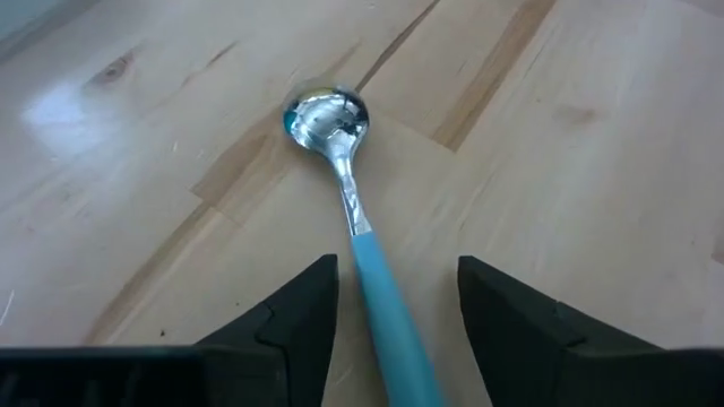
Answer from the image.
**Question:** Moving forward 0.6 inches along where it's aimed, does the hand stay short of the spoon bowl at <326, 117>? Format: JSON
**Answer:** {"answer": true}

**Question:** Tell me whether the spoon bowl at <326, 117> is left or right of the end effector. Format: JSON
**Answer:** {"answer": "left"}

